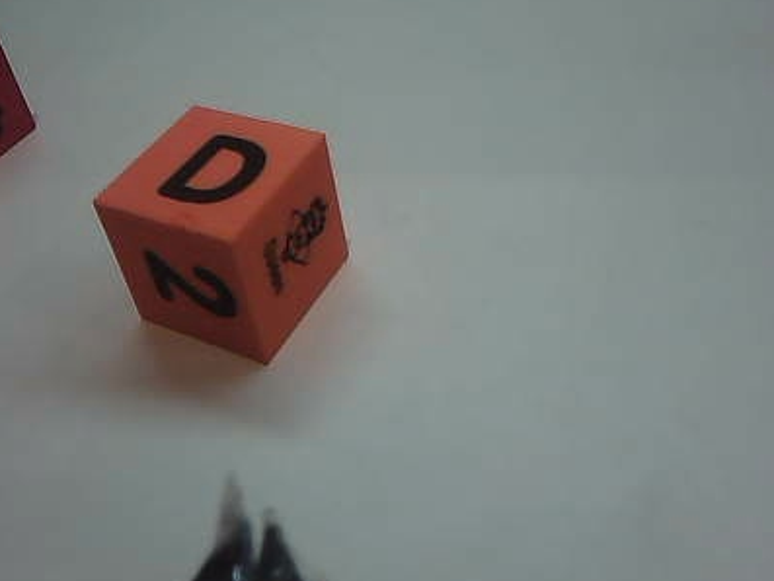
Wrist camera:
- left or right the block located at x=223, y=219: left
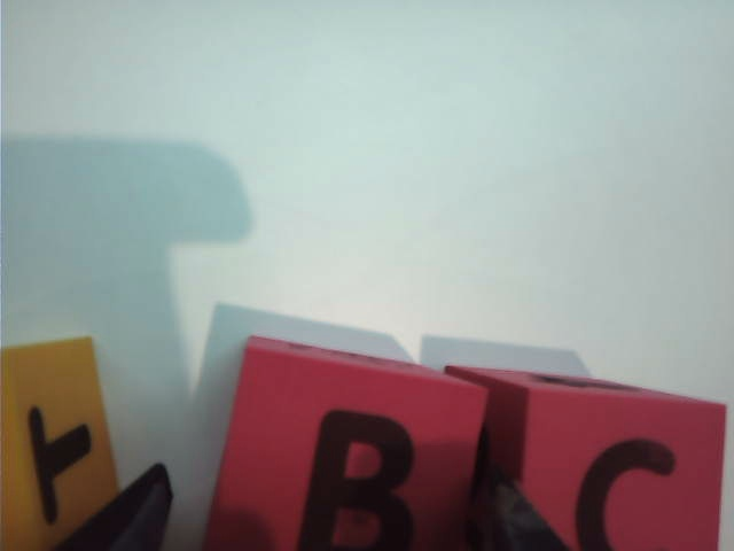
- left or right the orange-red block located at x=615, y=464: right
